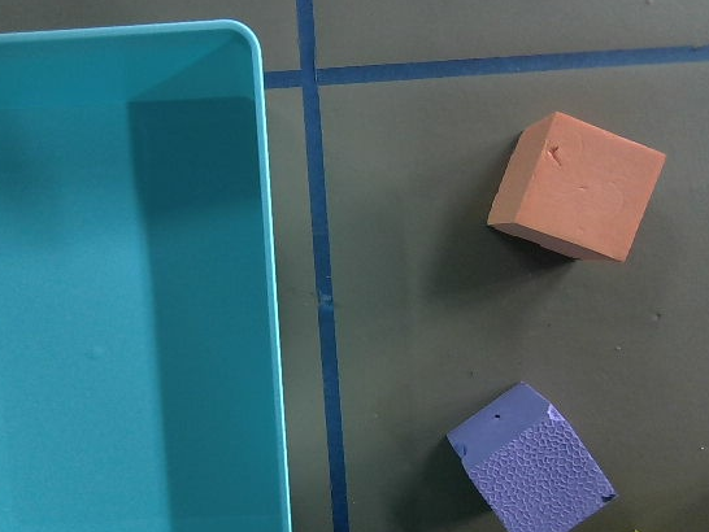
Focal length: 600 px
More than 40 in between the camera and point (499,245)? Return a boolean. false
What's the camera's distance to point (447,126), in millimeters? 372 mm
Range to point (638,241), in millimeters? 384 mm
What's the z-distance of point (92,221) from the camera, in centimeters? 36.4 cm
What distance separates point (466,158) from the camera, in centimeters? 37.4 cm
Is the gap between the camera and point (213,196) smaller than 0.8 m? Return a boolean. true
